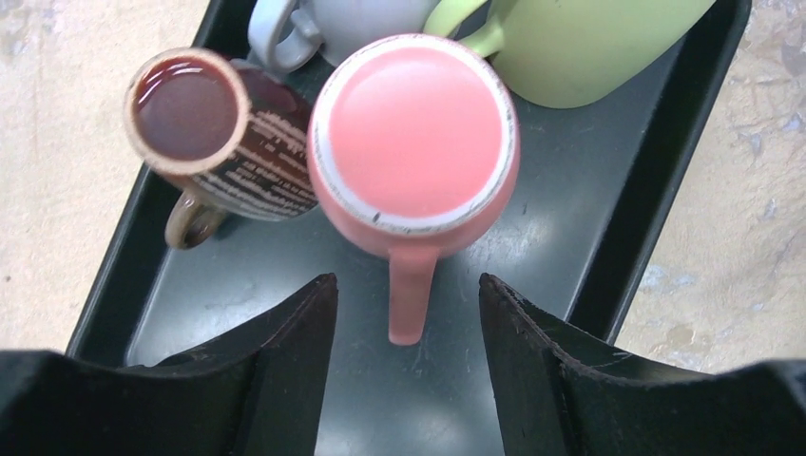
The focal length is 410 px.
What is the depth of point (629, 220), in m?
0.207
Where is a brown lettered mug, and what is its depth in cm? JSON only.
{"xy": [223, 142], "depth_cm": 13.4}
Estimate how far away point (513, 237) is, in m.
0.218
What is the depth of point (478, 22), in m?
0.218
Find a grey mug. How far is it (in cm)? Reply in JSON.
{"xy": [353, 19], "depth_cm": 17.6}
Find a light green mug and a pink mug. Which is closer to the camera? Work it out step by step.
Light green mug: at (589, 39), depth: about 15.7 cm
Pink mug: at (413, 133), depth: about 11.6 cm
Depths: 11.6 < 15.7
Closer: pink mug
